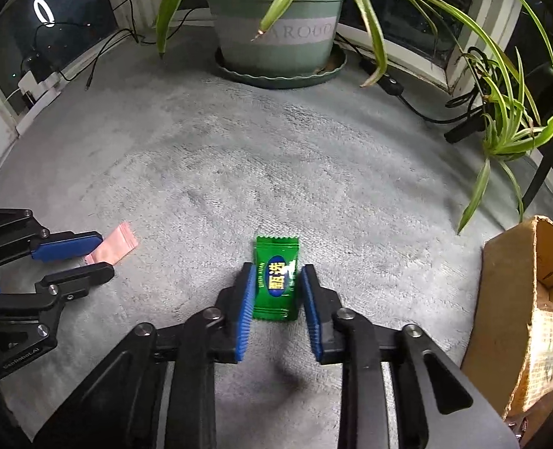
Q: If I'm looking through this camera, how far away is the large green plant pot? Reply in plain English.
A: The large green plant pot sits 14.2 cm from the camera.
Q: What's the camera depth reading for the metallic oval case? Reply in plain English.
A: I don't see the metallic oval case anywhere in the frame.
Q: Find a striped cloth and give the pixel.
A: No striped cloth in view, so I can't say.
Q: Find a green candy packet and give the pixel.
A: column 277, row 278
